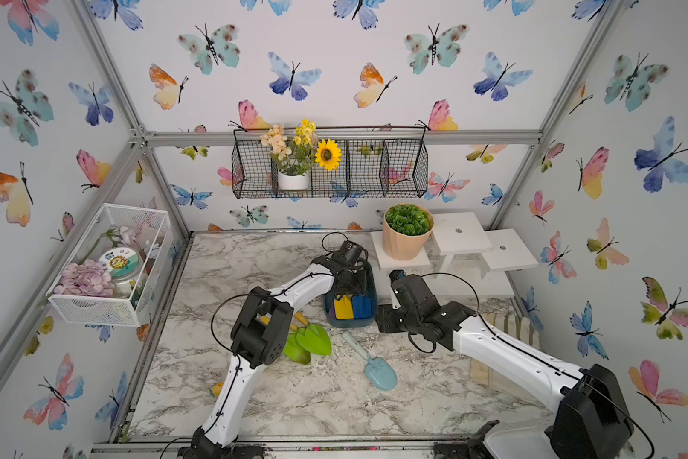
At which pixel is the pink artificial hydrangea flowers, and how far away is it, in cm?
(89, 277), 60.9 cm
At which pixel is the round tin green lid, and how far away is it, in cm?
(124, 265), 66.4 cm
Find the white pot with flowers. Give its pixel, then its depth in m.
(299, 149), 0.874 m
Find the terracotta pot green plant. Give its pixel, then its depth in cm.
(407, 227), 85.2 cm
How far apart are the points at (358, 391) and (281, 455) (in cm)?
24.6
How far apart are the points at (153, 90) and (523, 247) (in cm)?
114.5
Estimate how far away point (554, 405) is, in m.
0.446
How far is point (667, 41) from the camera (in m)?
0.747
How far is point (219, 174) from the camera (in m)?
1.076
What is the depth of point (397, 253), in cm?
91.1
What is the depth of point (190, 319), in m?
1.001
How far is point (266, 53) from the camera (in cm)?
81.0
